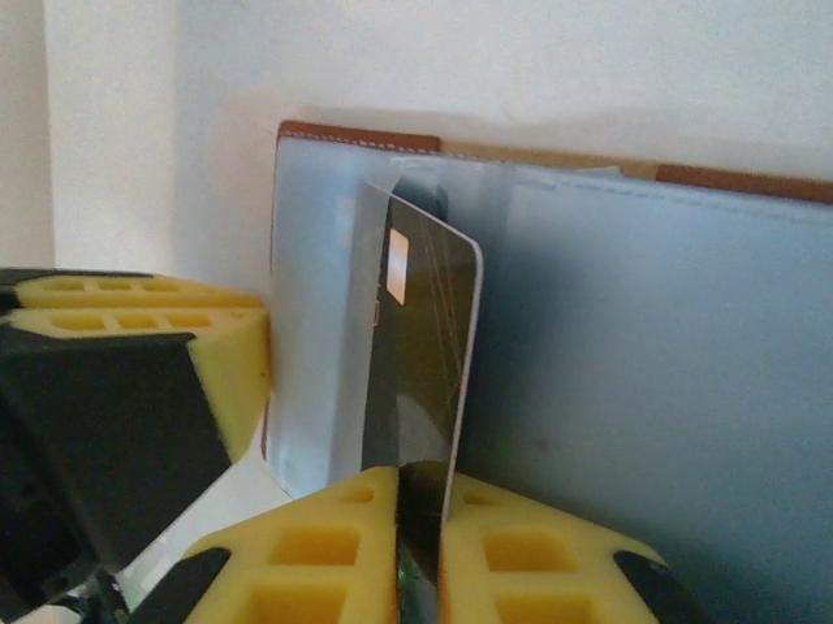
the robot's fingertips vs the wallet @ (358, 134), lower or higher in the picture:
lower
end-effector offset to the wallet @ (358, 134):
left 0.6 in, up 2.2 in, forward 2.3 in
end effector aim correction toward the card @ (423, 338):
right 0.0 in, up 1.2 in
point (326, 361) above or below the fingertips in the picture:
above
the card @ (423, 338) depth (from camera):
3.3 in
